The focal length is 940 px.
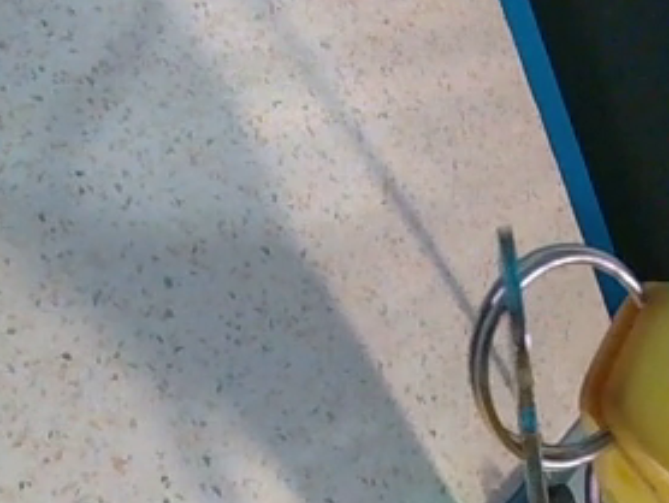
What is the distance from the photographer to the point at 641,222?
0.63 m

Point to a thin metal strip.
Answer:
(530, 451)

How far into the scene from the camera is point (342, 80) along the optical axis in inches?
16.34

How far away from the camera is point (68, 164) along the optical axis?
28.8 cm

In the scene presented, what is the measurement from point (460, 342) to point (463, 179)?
91mm

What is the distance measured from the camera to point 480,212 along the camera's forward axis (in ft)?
1.58

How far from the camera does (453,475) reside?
404mm

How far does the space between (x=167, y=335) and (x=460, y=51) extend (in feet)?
0.93

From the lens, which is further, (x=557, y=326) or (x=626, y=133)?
(x=626, y=133)

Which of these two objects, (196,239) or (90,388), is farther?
(196,239)

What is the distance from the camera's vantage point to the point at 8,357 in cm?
25.6

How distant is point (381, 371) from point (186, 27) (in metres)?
0.15

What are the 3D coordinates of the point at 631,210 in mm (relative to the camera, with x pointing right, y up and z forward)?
(207, 28, 636)

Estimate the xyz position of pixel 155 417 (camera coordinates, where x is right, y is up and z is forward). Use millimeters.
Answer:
(-53, -50, 288)

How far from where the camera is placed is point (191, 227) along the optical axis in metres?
0.32

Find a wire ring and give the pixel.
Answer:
[480,352]

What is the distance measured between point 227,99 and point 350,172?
0.07m

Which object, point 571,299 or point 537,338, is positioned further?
point 571,299

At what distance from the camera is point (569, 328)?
0.53 meters
